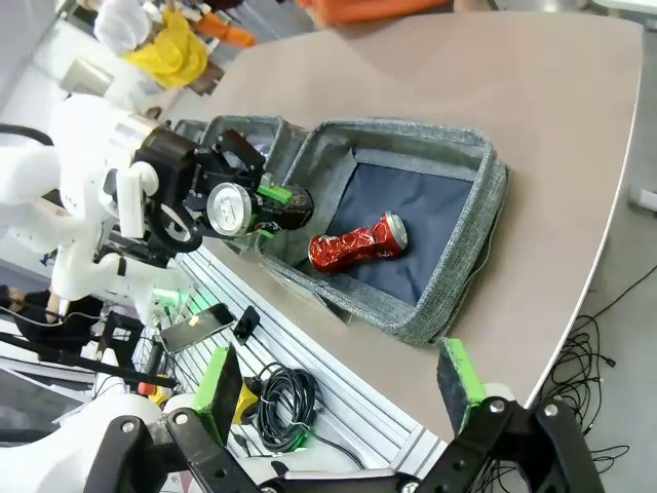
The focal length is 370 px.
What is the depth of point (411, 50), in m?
0.57
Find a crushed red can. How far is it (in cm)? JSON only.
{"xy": [332, 254], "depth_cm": 46.7}
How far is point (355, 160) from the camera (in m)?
0.55
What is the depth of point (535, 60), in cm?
40.7
